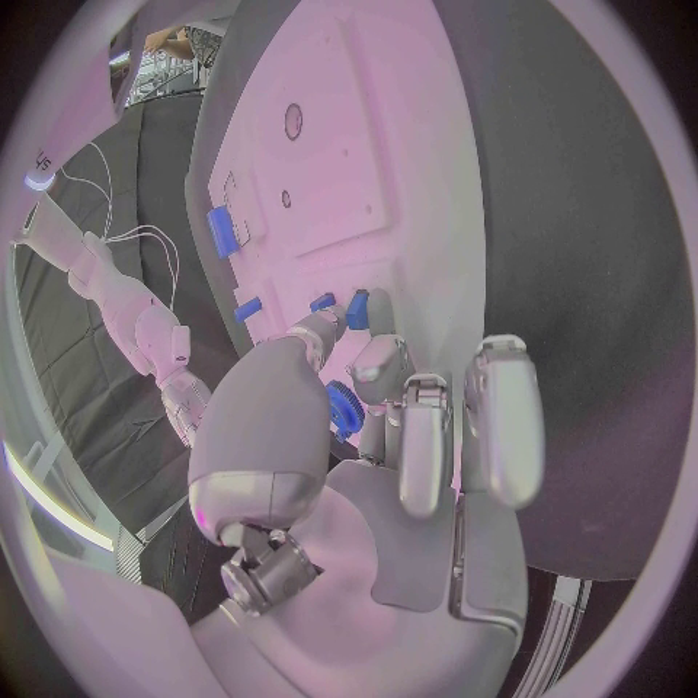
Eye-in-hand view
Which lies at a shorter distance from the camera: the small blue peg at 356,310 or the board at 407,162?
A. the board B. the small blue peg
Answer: A.
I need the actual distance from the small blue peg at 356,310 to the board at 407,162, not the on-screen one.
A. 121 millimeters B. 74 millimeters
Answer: B.
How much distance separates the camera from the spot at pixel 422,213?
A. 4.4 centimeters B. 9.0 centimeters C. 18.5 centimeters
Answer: B.
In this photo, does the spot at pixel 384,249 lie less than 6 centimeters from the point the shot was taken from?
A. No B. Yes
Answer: A.
